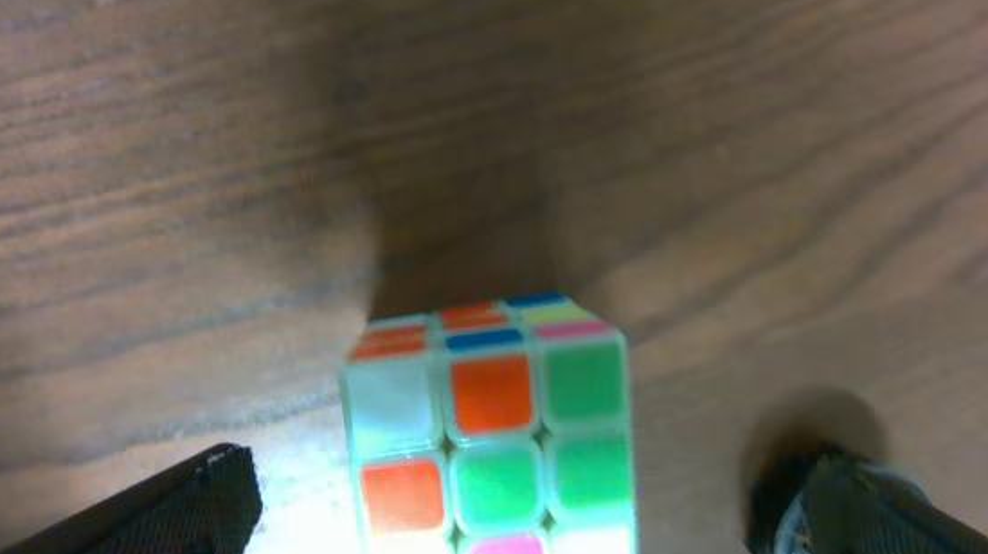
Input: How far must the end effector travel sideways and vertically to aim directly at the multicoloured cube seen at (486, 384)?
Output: Left: 0.7 cm, then up: 0.7 cm.
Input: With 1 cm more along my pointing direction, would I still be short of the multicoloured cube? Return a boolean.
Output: True
